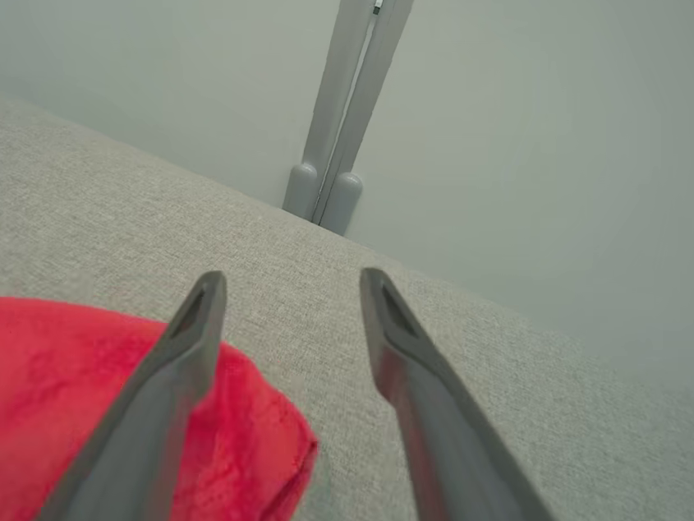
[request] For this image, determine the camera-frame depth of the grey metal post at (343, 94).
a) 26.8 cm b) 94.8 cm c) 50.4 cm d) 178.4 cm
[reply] c) 50.4 cm
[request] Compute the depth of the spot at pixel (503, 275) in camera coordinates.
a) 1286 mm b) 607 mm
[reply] b) 607 mm
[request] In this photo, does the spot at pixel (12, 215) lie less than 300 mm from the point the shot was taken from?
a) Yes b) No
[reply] a) Yes
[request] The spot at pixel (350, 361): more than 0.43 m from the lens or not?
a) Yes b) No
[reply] b) No
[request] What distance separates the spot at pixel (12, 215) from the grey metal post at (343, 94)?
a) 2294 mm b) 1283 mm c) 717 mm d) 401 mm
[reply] d) 401 mm
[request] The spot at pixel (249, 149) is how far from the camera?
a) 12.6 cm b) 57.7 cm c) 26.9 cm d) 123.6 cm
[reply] b) 57.7 cm
